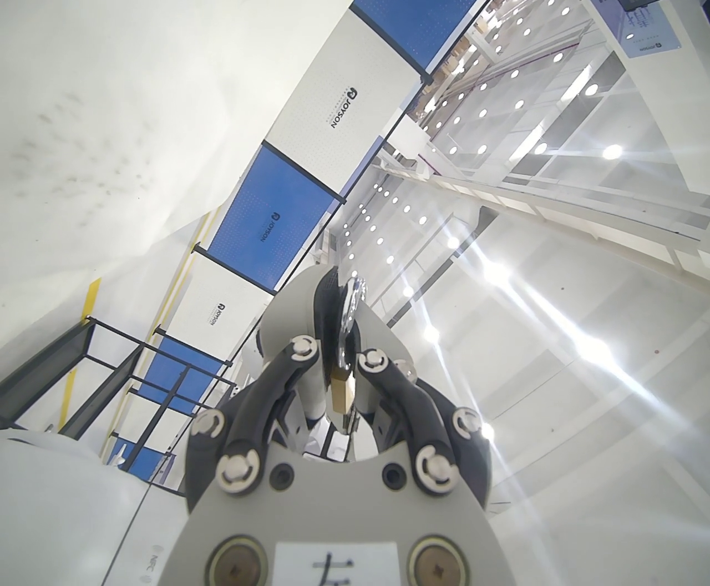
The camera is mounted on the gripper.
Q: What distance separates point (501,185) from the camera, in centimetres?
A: 778.1 cm
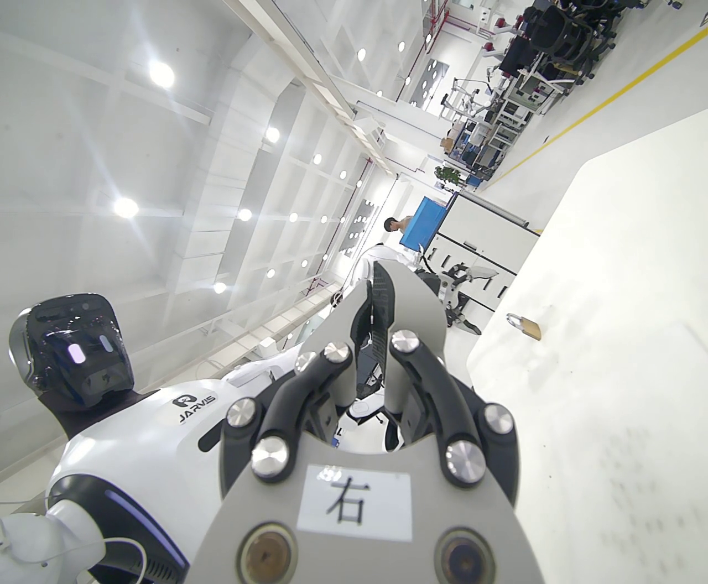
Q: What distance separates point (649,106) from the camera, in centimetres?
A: 172.5 cm
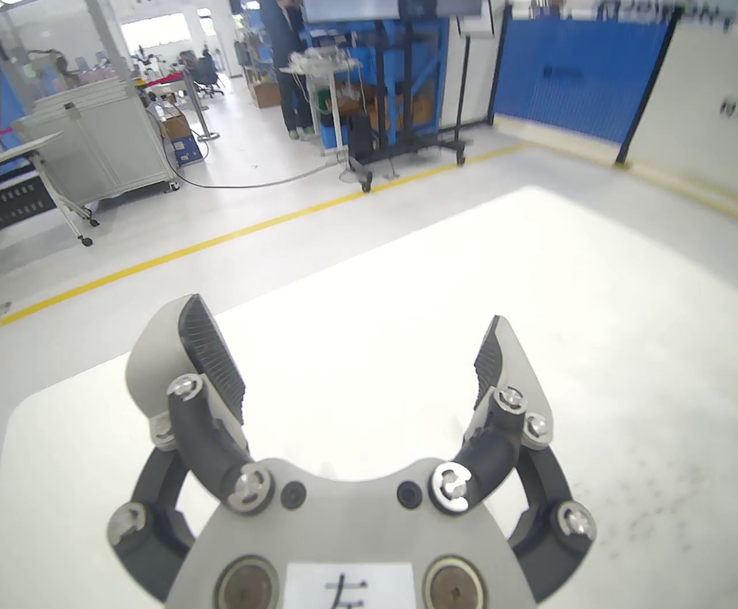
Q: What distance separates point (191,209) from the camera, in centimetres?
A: 222.7 cm
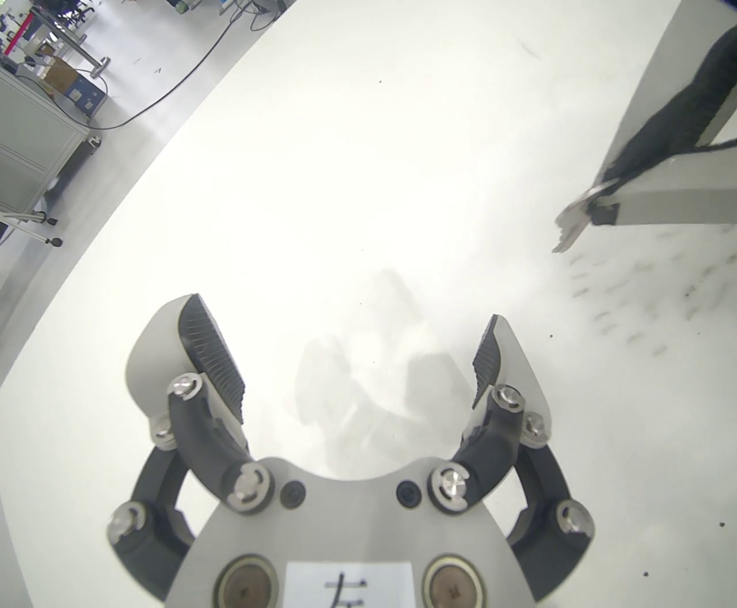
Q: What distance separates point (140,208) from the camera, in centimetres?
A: 28.6 cm
